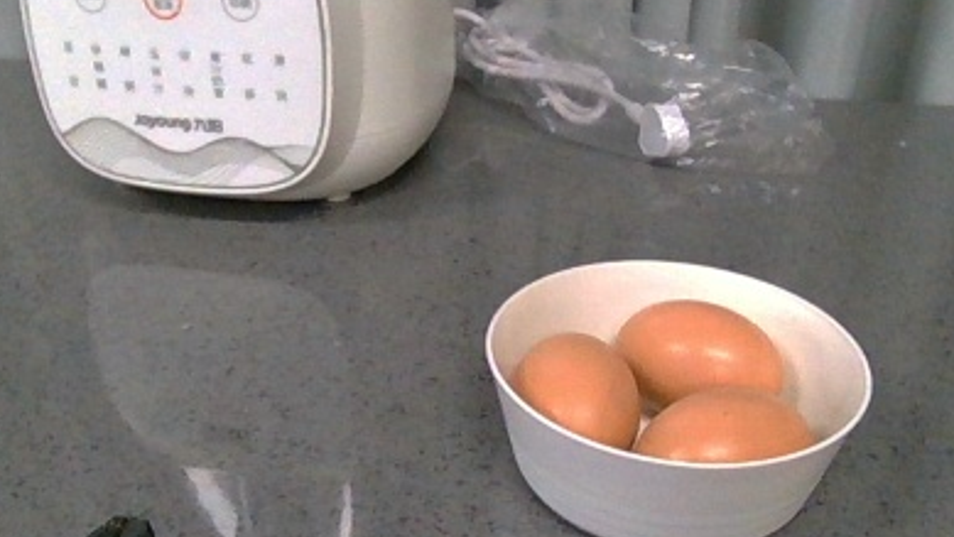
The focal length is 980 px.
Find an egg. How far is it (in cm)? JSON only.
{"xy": [570, 376], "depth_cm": 30.2}
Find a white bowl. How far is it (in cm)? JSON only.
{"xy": [646, 503], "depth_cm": 27.1}
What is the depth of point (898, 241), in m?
0.489
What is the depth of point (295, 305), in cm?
42.4
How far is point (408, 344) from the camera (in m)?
0.396
